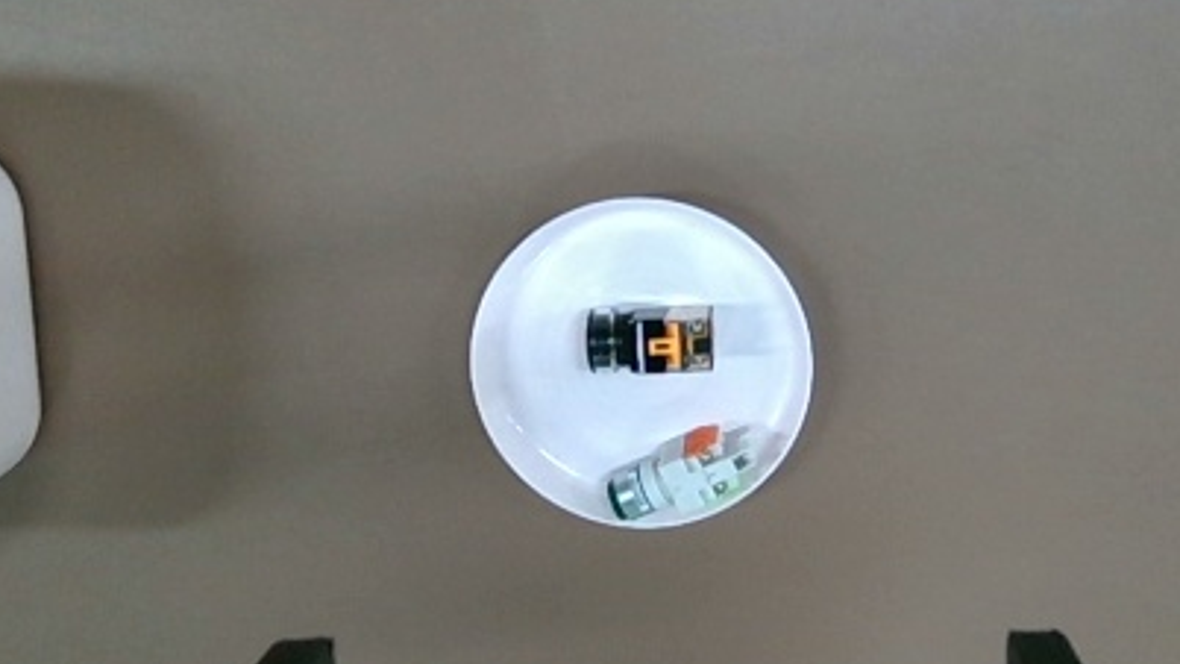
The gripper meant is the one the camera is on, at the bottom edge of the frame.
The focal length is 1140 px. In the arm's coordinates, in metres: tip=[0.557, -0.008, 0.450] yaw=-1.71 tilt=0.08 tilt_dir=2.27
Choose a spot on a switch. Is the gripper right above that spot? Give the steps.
Switch: pixel (653, 336)
Going straight down, the gripper lands at: (762, 207)
Offset right in the image ~ -0.056 m
Offset up in the image ~ -0.063 m
Image right, in the arm's axes = (cos(yaw), sin(yaw)) = (cos(-1.71), sin(-1.71)) = (-0.139, -0.990)
Image up, in the arm's axes = (-sin(yaw), cos(yaw)) = (0.990, -0.139)
Move = offset right * image right + offset up * image up = -0.056 * (-0.139, -0.990) + (-0.063) * (0.990, -0.139) = (-0.055, 0.064) m
New position = tip + move = (0.557, -0.008) + (-0.055, 0.064) = (0.502, 0.056) m
Distance to move = sqrt((-0.055)**2 + 0.064**2) = 0.084 m
Lined up (within 0.02 m)? 0.084 >= 0.02, so no
